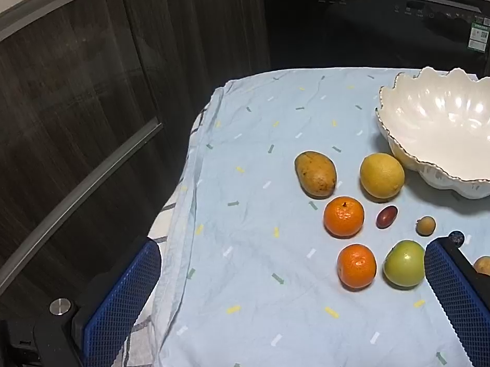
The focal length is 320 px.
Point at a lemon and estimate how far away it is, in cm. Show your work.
Location: (381, 176)
Opposite edges: (382, 153), (382, 200)
Size in the image = 200 - 153 = 47 px
True size ≈ 5.8 cm
Depth = focal length * true size / size in the image = 320 * 5.8 / 47 = 39.5 cm
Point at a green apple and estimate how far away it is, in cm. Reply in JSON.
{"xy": [404, 261], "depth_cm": 28.6}
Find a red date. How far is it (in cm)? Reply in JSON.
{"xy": [387, 216], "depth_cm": 36.2}
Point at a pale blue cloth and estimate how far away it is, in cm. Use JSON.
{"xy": [257, 342], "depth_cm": 26.7}
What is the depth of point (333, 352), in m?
0.26
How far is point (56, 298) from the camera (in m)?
0.47
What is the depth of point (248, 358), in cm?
25.4
